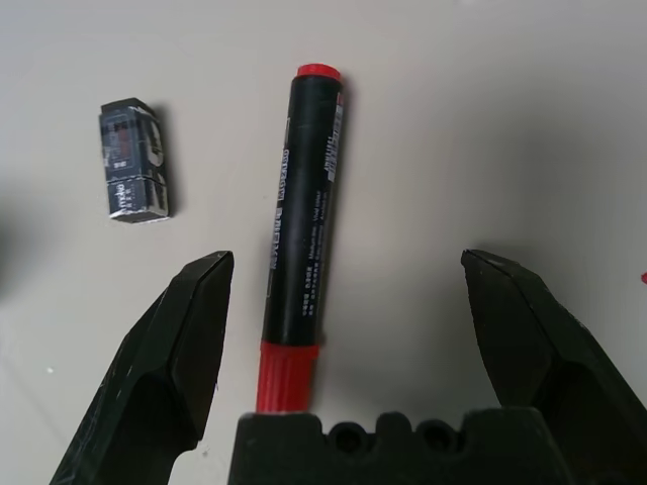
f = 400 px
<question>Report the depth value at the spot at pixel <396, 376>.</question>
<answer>131 millimetres.</answer>
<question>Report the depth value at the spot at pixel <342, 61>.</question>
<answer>140 millimetres.</answer>
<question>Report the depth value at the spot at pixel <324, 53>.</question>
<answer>141 millimetres.</answer>
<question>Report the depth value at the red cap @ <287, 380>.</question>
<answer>125 millimetres.</answer>
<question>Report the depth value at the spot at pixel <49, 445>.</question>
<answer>147 millimetres.</answer>
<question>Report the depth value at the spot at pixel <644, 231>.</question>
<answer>122 millimetres.</answer>
